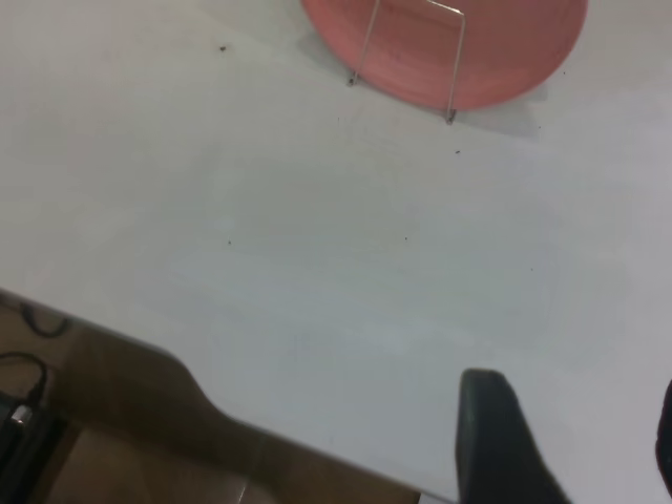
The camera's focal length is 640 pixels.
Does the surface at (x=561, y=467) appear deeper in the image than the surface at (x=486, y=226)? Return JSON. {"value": false}
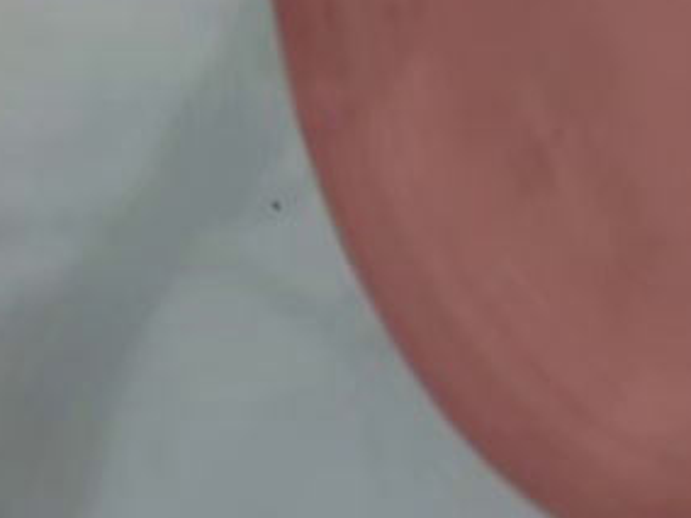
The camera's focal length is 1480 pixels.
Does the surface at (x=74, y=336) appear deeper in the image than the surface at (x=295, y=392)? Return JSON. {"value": true}
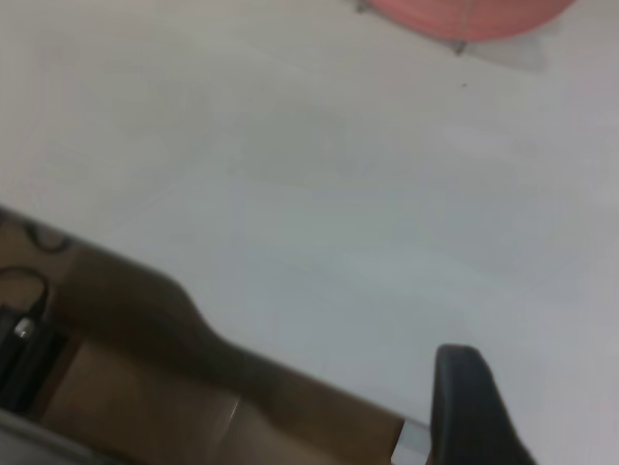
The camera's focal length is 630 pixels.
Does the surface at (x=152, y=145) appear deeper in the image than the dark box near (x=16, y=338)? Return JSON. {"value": false}
